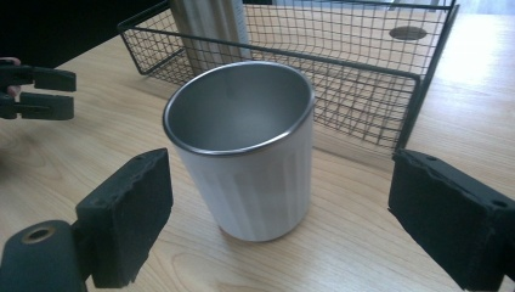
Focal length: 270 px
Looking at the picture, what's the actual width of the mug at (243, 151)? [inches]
approximately 2.8 in
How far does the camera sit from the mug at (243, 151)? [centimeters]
approximately 12.0 cm
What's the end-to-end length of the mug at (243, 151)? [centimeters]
approximately 12.2 cm
